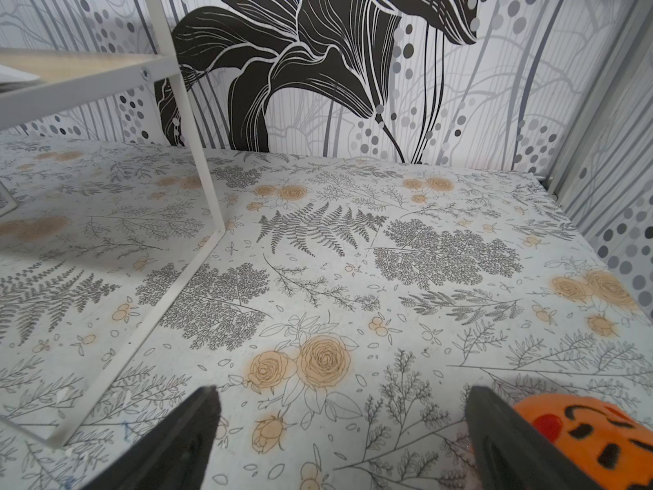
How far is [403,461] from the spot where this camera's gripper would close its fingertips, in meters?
0.102

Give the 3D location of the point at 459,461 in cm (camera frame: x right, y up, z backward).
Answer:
(8.0, -12.0, -15.8)

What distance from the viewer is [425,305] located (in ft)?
0.792

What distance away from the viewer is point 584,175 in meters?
0.373

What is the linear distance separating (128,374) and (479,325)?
0.274m

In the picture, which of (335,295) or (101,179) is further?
(101,179)

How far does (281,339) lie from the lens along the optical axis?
0.728 ft

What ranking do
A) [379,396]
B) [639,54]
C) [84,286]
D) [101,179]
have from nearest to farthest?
[379,396]
[84,286]
[639,54]
[101,179]

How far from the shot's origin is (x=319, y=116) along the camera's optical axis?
452mm

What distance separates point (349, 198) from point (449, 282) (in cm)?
17.2

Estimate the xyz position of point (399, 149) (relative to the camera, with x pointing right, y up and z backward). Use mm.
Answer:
(124, 150, -455)

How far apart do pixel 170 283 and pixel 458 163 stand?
0.440 metres

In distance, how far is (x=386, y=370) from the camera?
199mm

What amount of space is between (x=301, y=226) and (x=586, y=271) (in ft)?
1.002

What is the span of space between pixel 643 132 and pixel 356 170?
351 mm

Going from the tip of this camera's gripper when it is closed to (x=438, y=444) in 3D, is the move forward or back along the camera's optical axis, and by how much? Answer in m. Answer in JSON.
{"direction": "forward", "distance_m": 0.070}

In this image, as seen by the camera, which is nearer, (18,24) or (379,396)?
(379,396)

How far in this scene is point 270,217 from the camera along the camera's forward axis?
34.6 cm

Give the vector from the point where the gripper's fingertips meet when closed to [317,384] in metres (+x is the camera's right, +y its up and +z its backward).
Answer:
(-0.012, -0.042, -0.100)

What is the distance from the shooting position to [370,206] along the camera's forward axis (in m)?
0.358

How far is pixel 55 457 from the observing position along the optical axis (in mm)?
172

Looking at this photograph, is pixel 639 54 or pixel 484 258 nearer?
pixel 484 258

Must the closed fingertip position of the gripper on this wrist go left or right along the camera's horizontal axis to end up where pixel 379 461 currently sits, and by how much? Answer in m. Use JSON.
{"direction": "right", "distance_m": 0.025}

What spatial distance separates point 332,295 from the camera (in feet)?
0.831

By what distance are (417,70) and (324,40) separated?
0.140 m

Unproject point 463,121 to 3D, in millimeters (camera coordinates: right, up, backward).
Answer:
(212, 178, -411)

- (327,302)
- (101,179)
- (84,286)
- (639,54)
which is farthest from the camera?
(101,179)
